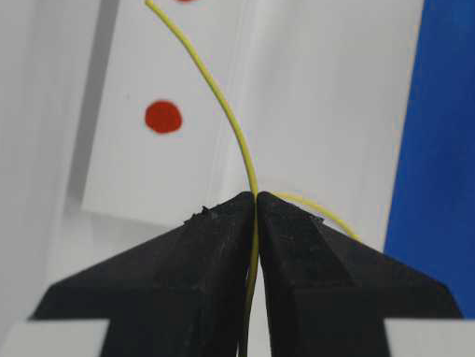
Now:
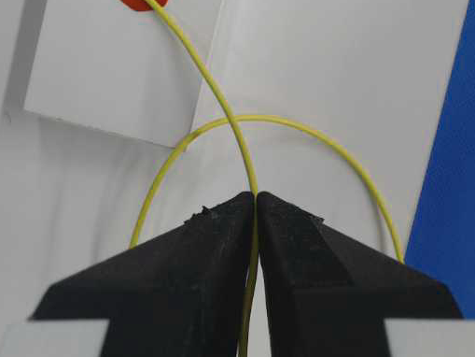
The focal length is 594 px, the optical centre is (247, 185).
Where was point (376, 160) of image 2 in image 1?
[349, 229]
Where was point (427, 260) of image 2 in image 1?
hidden
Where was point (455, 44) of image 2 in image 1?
[403, 137]
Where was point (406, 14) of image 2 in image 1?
[363, 117]
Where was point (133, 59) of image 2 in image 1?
[160, 168]
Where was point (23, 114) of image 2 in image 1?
[80, 212]
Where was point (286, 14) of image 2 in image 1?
[271, 124]
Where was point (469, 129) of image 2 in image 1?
[422, 200]
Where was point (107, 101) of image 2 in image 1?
[142, 200]
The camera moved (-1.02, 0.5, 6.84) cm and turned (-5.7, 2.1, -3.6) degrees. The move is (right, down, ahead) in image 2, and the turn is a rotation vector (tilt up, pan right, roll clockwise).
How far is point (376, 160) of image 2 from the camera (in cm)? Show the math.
Match in image 1: (349, 229)
Lens distortion: small
Corrected for the turn = (349, 229) rotated by (5.7, -2.1, 3.6) degrees = (325, 175)
Disparity in x = 325 - 376 = -51 px
Pixels from centre = 325 - 247 = 78 px
Depth = (focal length · move right - pixels from centre · move ahead) / disparity = (594 · (-1.02) - 78 · 6.84) / (-51) = (-605.88 - 533.52) / (-51) = -1139.4 / (-51) = 22.3 cm
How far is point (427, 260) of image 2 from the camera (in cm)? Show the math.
Match in image 1: hidden, so can't triangulate
Depth ≈ 23.8 cm
